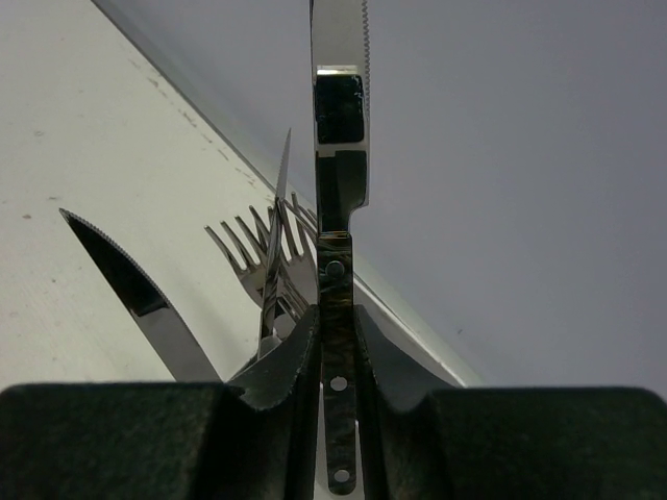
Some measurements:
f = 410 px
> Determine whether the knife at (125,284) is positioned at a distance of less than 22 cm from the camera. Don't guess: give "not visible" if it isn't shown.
yes
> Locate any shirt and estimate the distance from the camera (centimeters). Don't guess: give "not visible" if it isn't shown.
not visible
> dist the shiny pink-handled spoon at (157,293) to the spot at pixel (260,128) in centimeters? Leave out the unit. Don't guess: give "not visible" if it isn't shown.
not visible
